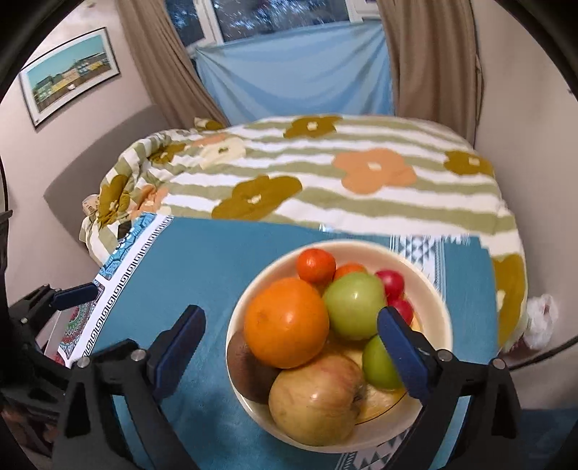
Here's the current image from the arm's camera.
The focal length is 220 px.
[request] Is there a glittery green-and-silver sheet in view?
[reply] No
[request] I want to know how far the striped flower-print quilt @ <325, 181> is from the camera. Write None for anything that's not in the picture.
[reply] 66.1cm
[request] Tell me how far into the scene the large orange sits, measured from the camera. Write None for anything that's not in the picture.
[reply] 12.1cm
[request] Give me the direct distance from the point at <278, 146> to the point at <200, 322>.
[reply] 93.9cm
[request] Give a pixel on a blue sheet, and its distance along the optical axis in centimeters. Write None for anything that's not in the picture.
[reply] <296, 80>, 111.4cm
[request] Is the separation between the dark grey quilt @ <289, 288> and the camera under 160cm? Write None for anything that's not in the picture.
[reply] None
[request] At which pixel can you see a green apple, and how far away, in centimeters? Write None for anything that's not in the picture.
[reply] <354, 304>, 15.2cm
